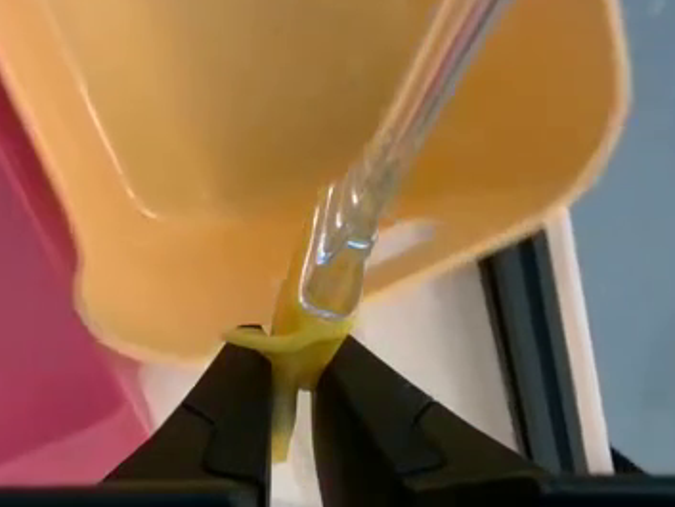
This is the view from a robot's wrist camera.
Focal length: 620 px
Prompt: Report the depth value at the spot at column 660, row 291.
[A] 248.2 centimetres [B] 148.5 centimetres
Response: B

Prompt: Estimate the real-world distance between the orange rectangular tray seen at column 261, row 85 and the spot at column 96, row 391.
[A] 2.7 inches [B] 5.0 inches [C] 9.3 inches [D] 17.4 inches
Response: B

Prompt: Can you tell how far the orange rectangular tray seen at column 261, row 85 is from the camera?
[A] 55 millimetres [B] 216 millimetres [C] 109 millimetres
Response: B

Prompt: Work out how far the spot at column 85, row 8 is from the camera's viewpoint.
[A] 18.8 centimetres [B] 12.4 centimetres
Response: A

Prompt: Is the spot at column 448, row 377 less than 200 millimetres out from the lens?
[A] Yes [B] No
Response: B

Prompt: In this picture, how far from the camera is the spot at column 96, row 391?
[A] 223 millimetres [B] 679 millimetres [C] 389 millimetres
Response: A

